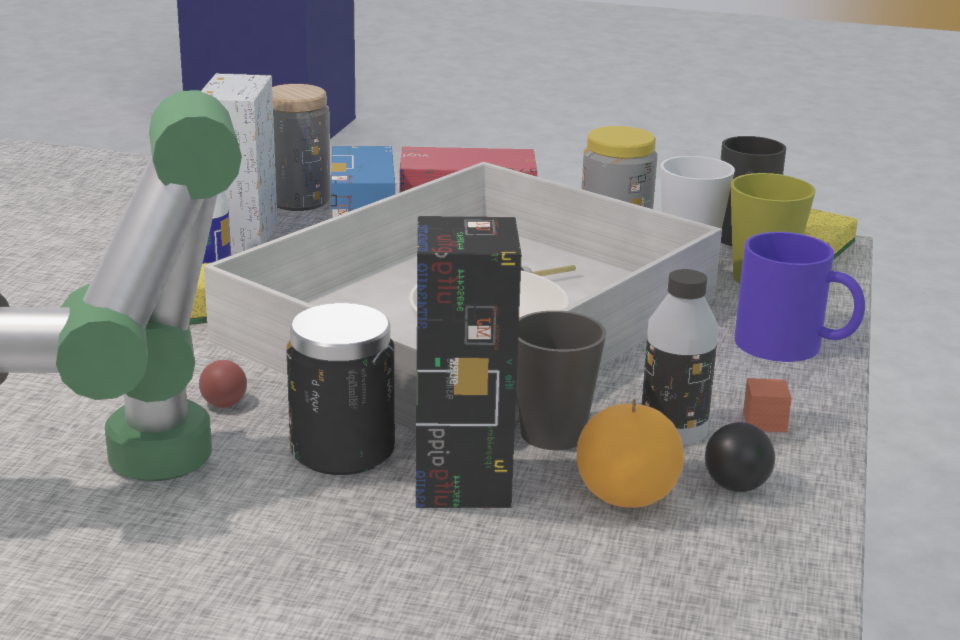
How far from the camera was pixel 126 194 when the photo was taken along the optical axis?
5.330ft

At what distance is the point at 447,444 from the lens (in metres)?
1.010

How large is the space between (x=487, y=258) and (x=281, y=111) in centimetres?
65.9

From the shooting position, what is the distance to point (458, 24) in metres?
5.421

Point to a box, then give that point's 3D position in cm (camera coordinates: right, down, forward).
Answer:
(466, 360), at (-1.0, 2.9, 98.1)

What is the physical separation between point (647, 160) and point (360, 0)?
4.467m

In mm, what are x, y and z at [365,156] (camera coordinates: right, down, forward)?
(-125, -179, 1520)

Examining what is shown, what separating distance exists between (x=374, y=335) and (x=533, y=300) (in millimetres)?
304

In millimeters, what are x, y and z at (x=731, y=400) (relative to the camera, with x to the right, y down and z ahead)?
(217, 69, 1199)

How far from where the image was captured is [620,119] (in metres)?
4.316

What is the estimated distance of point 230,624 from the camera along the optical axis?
90.2cm

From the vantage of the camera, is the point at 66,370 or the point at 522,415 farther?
the point at 522,415

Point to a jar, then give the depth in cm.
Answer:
[621, 164], 149.6 cm

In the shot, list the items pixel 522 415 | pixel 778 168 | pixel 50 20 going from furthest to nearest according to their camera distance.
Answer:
pixel 50 20
pixel 778 168
pixel 522 415

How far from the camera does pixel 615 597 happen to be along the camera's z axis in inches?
36.95

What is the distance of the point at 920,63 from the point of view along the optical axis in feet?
16.555

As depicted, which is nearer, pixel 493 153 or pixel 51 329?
pixel 51 329

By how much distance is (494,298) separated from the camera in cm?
96.2

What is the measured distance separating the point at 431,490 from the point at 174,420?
0.673 feet
